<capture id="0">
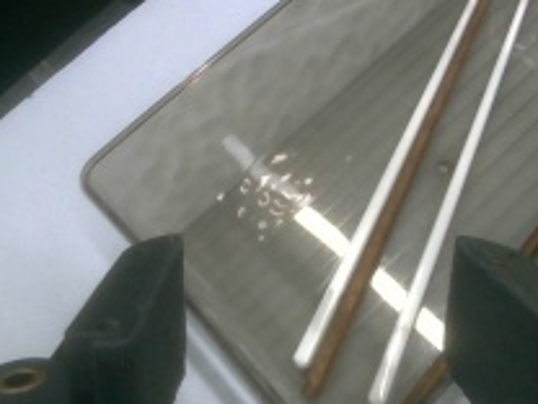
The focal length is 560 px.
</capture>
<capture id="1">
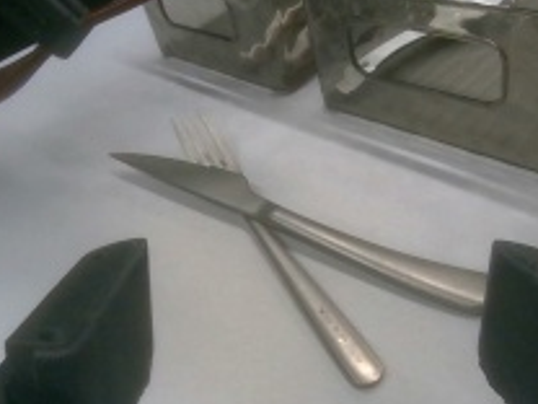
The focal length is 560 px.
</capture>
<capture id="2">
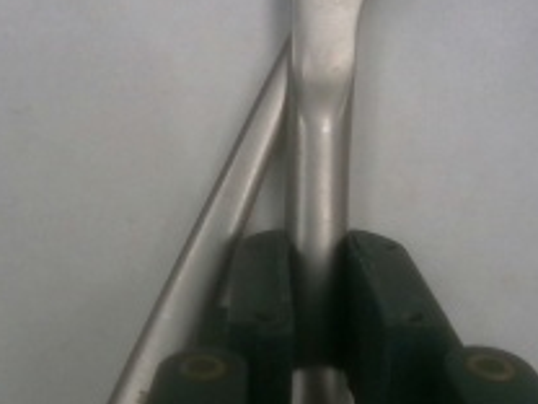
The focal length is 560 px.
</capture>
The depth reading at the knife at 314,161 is 9 centimeters.
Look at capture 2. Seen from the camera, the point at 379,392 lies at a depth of 7 centimeters.
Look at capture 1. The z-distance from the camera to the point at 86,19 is 30 centimeters.
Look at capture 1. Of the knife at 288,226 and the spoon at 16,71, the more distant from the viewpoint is the spoon.
